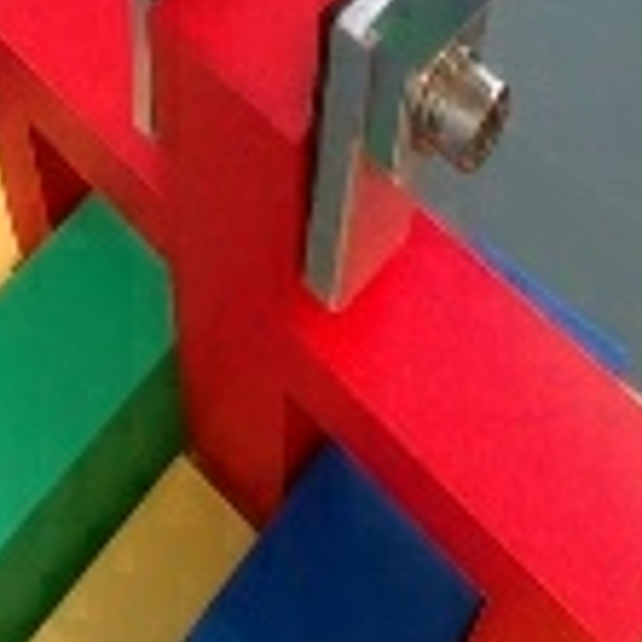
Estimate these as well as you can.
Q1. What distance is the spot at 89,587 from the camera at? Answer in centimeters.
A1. 19.3 cm.

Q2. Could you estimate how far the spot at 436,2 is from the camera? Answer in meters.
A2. 0.111 m.

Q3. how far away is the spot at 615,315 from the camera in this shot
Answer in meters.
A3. 0.302 m.

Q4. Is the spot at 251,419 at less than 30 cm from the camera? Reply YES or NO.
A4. YES.

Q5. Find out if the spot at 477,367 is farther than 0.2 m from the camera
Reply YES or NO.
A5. NO.

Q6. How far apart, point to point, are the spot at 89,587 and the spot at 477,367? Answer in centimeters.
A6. 9.6 cm.

